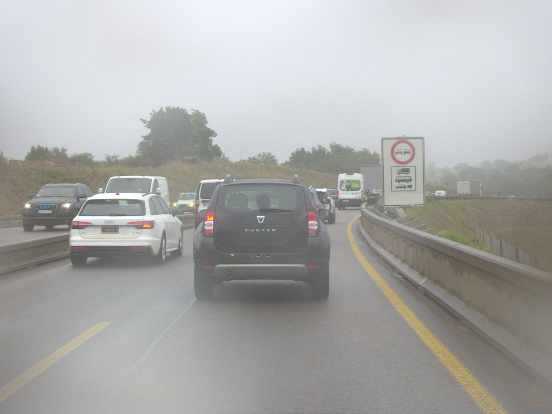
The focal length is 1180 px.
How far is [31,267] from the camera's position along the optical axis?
71.0ft

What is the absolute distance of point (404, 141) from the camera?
112 ft

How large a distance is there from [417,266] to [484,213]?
1611cm

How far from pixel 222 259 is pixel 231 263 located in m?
0.13

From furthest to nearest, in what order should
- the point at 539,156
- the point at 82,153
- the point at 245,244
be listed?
1. the point at 539,156
2. the point at 82,153
3. the point at 245,244

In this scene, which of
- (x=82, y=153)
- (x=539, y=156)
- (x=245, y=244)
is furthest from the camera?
(x=539, y=156)

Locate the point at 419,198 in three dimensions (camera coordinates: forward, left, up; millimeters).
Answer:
(34240, -4154, 244)

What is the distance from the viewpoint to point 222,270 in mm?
15004

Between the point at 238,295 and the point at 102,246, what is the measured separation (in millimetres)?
7521

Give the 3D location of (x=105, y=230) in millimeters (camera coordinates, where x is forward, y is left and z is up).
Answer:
(21994, 3162, -436)

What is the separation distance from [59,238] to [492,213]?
1574 centimetres

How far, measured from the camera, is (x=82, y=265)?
2199 cm

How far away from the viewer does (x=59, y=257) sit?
21843mm

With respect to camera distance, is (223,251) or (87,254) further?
(87,254)

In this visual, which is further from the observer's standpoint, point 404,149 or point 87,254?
point 404,149

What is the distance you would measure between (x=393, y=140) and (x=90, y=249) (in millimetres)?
14376

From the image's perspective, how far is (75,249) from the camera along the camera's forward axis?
21960 millimetres

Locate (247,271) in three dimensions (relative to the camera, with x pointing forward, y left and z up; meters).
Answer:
(14.92, 0.36, -0.81)

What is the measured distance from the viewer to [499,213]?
33871 mm

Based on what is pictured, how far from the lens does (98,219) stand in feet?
72.2

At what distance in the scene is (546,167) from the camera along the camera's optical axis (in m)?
33.6

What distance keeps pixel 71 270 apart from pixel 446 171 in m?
15.3
